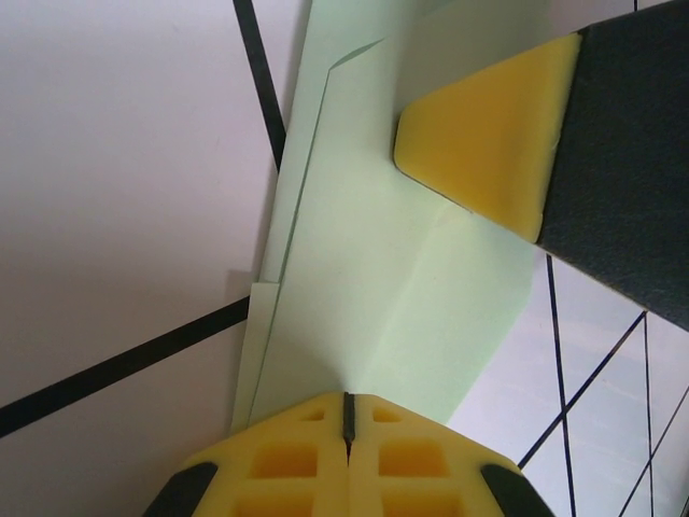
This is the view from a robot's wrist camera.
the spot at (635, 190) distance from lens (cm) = 6.9
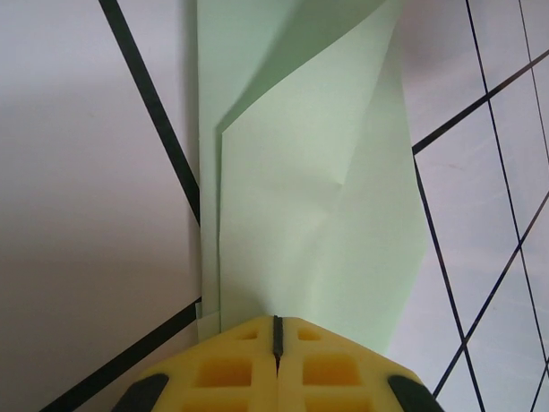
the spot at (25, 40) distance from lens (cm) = 6.5
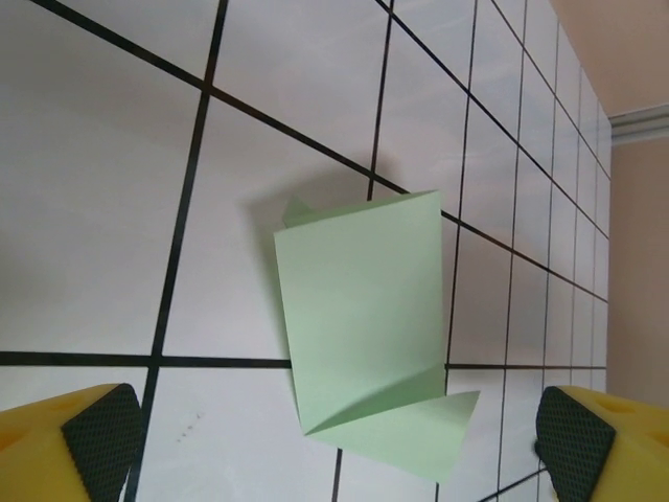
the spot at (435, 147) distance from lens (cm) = 27.1
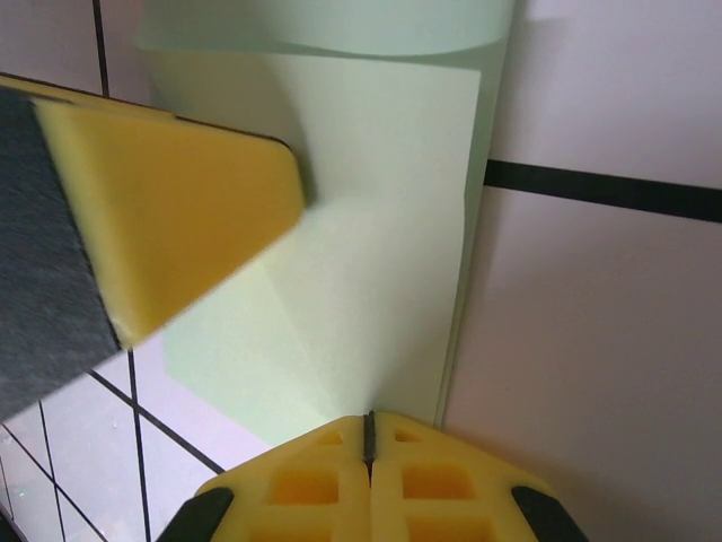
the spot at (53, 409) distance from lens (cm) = 22.2
